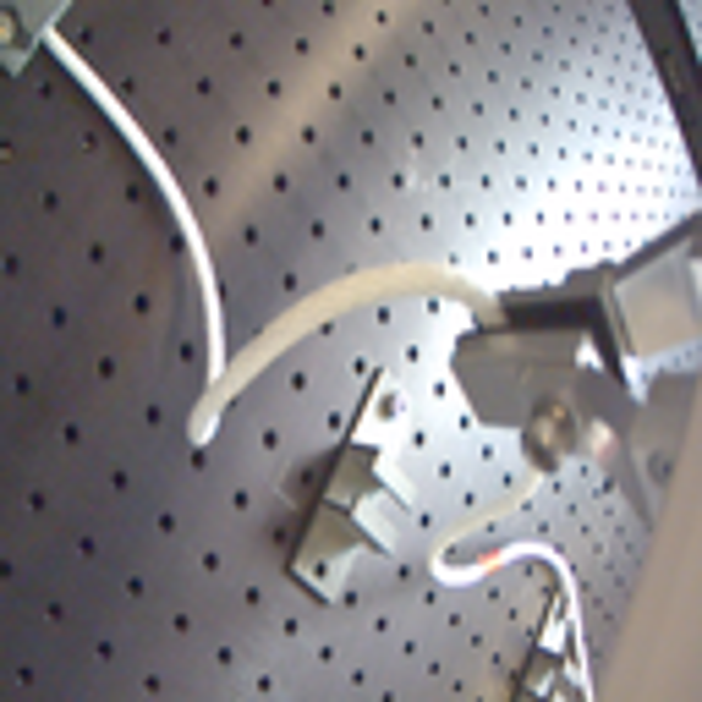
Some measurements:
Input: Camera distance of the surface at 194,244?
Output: The depth is 0.228 metres.
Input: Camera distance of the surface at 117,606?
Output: The depth is 0.217 metres.
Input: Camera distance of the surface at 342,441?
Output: The depth is 0.283 metres.
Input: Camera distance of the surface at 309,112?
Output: The depth is 0.270 metres.
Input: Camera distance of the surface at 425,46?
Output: The depth is 0.313 metres.
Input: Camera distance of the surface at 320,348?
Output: The depth is 0.274 metres.
